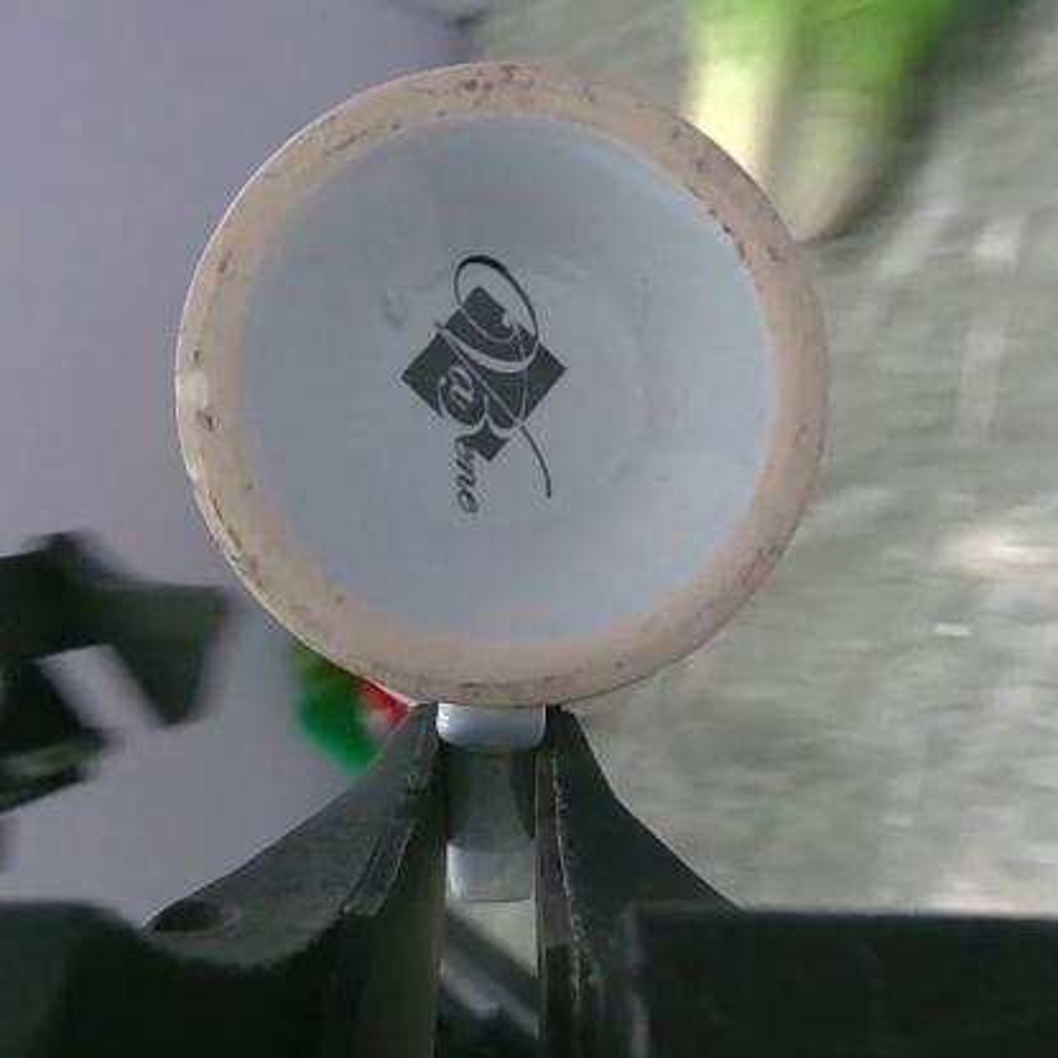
the base-up pale ceramic mug measured width	6.6 centimetres
sensor-to-base-up pale ceramic mug distance	10.4 centimetres
